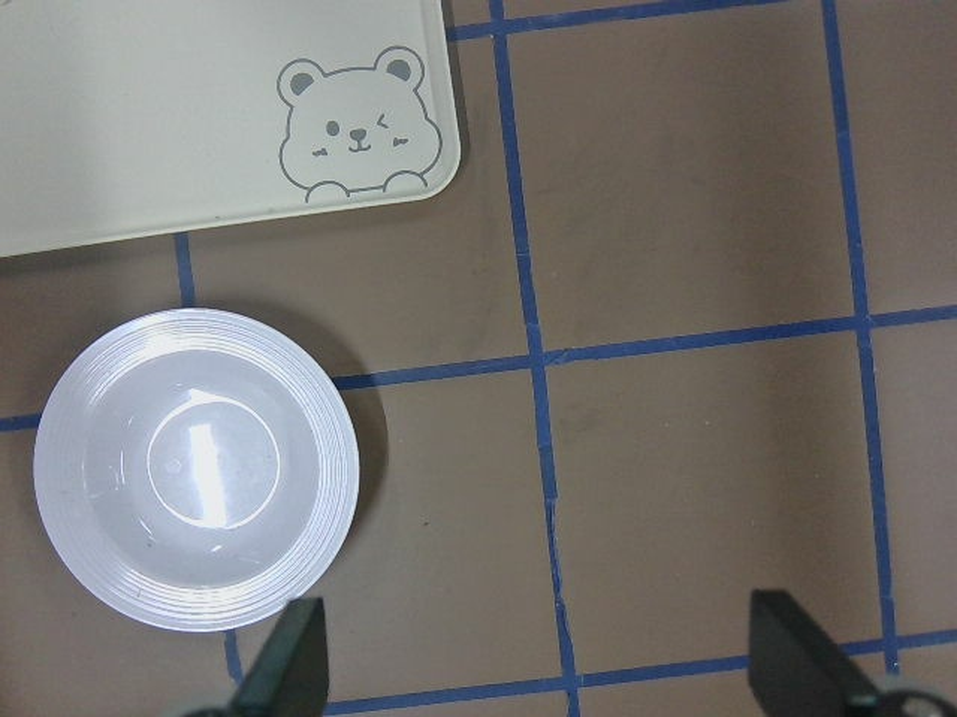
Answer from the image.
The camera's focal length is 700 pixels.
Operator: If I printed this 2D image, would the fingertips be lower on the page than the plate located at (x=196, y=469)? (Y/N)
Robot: Y
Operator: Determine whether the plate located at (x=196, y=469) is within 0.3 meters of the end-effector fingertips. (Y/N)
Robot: N
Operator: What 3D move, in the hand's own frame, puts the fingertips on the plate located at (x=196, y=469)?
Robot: left: 0.218 meters, down: 0.060 meters, forward: 0.335 meters
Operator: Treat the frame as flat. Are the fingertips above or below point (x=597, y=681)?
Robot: above
